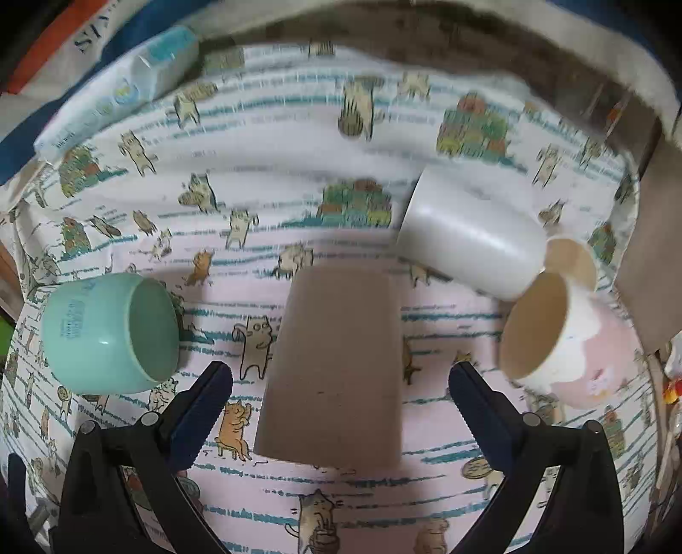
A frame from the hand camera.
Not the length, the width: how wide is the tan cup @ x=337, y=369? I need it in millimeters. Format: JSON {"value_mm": 60}
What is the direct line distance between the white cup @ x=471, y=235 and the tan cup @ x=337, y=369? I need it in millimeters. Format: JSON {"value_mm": 129}
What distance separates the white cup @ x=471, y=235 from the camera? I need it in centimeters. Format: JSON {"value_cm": 16.4}
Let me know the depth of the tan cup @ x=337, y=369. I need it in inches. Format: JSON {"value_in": 4.3}
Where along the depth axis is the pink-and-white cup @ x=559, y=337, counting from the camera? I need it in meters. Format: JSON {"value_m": 0.106}
